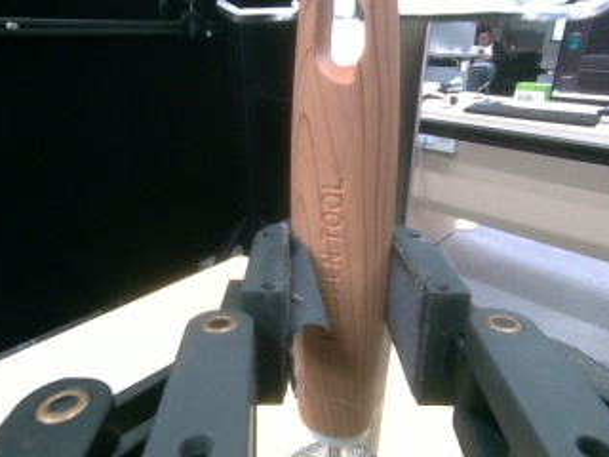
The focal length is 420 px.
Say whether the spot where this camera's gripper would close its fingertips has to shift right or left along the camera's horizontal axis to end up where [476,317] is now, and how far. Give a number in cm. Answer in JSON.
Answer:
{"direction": "right", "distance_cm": 2.5}

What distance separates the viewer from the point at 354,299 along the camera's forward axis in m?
0.100

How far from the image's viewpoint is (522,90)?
1635 millimetres

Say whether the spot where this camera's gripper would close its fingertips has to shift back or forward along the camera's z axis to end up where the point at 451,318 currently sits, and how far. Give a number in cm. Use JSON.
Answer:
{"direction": "back", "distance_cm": 3.4}

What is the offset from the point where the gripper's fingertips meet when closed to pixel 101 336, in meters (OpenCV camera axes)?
(-0.281, 0.139, 0.440)

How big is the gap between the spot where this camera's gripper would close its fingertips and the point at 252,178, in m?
1.382

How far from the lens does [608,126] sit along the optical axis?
129.5cm

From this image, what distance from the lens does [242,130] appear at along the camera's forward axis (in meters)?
1.397

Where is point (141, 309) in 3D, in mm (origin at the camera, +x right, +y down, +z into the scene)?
(-239, 119, 602)

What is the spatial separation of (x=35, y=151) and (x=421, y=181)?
50.70 inches

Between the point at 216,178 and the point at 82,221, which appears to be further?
the point at 216,178

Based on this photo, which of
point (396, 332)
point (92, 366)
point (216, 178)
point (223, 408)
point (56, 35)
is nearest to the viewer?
point (223, 408)

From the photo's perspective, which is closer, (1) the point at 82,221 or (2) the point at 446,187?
(1) the point at 82,221

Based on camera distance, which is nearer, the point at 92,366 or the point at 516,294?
the point at 92,366

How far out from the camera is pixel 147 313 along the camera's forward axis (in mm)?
597

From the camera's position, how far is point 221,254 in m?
1.553

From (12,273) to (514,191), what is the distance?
153.9 cm

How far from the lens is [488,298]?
164.8cm

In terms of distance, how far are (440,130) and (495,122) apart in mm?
191

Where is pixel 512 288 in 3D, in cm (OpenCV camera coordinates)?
(85.8, 24.7, 171.0)

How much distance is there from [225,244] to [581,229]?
47.35 inches

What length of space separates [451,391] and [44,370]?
556 mm

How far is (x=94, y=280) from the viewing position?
1249 mm

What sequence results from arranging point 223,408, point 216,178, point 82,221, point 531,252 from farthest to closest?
point 531,252 > point 216,178 > point 82,221 > point 223,408

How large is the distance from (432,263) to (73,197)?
1.243 metres

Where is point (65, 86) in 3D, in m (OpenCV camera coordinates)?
(-0.614, -0.365, 1.047)

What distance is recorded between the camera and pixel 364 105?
90 mm
